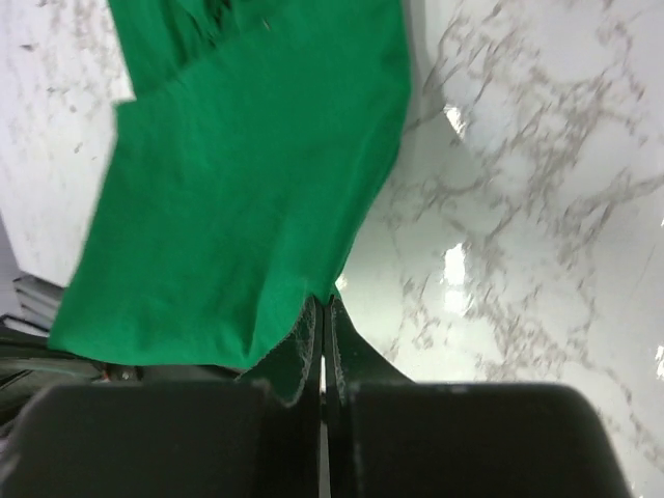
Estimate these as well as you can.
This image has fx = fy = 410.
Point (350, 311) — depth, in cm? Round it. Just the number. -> 25
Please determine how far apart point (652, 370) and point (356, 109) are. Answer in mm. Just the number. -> 171
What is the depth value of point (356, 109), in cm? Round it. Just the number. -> 20
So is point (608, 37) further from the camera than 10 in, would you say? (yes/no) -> no
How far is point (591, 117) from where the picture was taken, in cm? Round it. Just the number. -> 15
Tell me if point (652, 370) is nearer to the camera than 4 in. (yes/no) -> no
